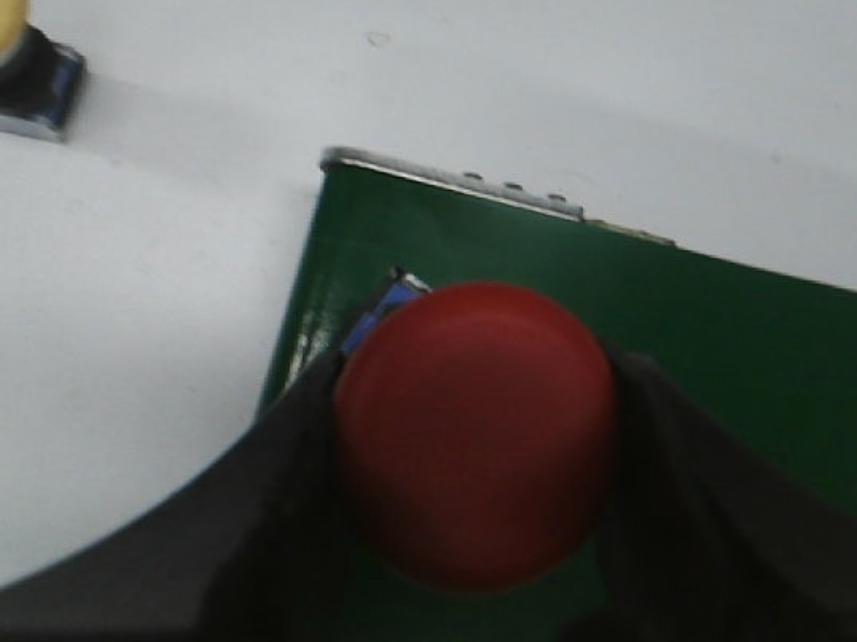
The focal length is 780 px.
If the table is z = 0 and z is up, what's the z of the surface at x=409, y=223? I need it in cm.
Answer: 6.9 cm
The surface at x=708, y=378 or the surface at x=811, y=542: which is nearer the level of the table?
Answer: The surface at x=708, y=378
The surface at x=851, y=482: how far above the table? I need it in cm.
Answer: 6.7 cm
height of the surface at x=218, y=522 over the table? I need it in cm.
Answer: 20.7 cm
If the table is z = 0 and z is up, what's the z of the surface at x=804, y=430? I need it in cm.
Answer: 6.7 cm
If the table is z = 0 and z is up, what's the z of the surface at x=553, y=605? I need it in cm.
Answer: 6.9 cm
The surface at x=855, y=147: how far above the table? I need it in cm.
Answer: 0.0 cm
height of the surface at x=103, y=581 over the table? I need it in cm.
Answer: 21.5 cm
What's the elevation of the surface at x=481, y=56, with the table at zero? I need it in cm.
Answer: 0.0 cm
